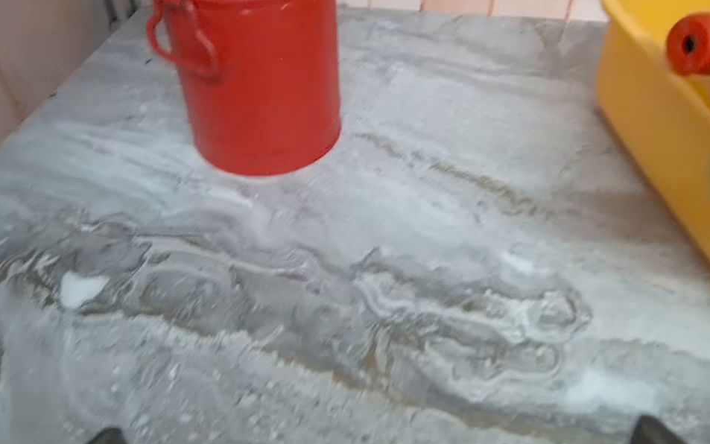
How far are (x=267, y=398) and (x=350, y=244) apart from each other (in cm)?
7.7

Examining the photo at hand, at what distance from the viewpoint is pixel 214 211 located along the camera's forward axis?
0.859ft

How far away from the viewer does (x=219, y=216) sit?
10.23 inches

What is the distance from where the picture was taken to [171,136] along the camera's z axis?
0.30 meters

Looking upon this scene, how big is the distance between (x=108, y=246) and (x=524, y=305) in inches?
7.64

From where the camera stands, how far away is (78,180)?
0.916 feet

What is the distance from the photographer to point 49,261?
0.24 meters

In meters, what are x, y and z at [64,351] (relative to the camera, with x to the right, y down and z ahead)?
(-0.114, 0.046, 0.211)

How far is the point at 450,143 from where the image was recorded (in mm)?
298

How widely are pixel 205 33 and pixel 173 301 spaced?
112 millimetres

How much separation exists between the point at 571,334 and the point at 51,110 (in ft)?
1.06

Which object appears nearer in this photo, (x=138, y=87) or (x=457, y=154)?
(x=457, y=154)

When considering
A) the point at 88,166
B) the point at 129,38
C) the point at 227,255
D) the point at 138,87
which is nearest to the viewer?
the point at 227,255

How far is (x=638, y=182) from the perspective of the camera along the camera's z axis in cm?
27.3

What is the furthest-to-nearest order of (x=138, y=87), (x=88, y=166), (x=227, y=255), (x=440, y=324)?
(x=138, y=87)
(x=88, y=166)
(x=227, y=255)
(x=440, y=324)

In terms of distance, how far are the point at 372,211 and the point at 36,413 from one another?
6.15 inches

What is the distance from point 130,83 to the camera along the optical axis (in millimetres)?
343

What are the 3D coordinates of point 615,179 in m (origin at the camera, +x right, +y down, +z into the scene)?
(0.147, -0.023, 0.274)

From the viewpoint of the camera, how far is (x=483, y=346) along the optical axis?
0.21 m

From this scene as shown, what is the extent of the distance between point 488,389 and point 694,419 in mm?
76

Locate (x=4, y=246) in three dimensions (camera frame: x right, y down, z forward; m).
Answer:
(-0.165, 0.009, 0.248)

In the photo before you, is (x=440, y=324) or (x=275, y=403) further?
(x=440, y=324)

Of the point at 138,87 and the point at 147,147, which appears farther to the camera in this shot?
the point at 138,87
